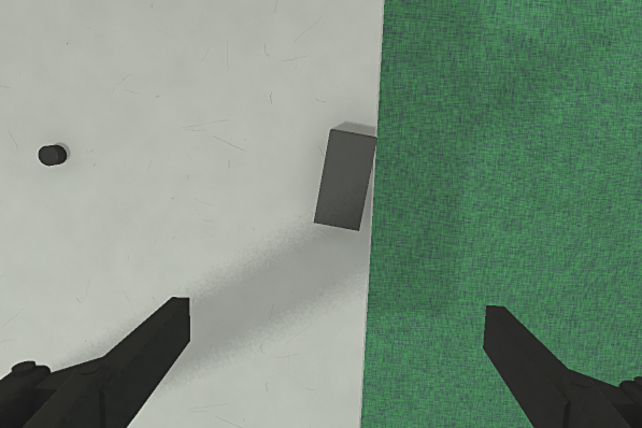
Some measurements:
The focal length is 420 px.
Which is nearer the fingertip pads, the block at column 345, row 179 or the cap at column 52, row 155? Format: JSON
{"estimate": "block"}
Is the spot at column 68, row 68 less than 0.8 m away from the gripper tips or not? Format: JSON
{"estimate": true}
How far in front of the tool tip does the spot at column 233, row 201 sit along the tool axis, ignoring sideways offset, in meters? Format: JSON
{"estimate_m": 0.266}
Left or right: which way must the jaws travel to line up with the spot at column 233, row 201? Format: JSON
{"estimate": "left"}
